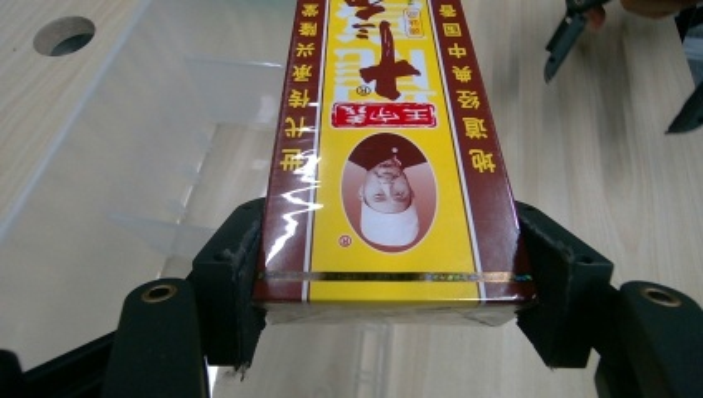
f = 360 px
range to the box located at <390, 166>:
9 centimeters
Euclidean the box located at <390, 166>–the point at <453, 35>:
7 centimeters
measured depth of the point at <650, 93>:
28 centimeters
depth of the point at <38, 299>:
14 centimeters
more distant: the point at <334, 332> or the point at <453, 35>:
the point at <334, 332>
